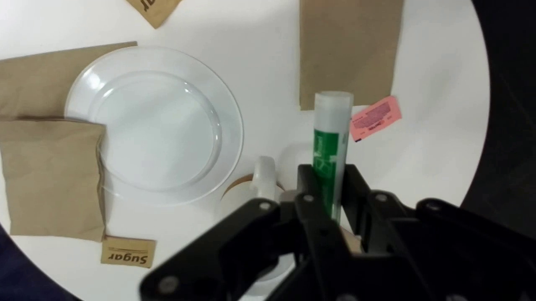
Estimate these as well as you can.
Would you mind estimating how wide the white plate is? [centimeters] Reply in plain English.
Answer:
Width-wise, the white plate comes in at 16.2 cm.
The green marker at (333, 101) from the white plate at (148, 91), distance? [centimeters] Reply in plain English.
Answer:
The distance separating the green marker at (333, 101) and the white plate at (148, 91) is roughly 24.4 cm.
